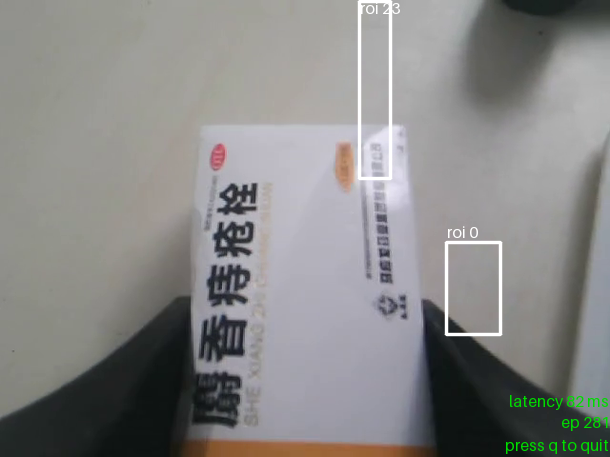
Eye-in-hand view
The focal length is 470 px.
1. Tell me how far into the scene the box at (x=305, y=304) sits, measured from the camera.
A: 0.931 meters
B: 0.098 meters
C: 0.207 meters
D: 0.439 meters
B
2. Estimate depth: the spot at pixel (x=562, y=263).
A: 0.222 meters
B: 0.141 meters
B
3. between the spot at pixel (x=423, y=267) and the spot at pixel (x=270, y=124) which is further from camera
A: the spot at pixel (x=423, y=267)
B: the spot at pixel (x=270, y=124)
B
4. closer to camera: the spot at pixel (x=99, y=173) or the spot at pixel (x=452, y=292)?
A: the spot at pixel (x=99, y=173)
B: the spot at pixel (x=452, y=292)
B
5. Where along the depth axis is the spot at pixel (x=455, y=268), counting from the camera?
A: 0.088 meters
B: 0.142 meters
B
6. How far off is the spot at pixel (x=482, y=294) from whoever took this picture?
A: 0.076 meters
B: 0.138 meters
B
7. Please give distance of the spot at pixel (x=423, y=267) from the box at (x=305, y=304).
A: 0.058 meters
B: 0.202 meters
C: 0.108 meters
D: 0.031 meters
A
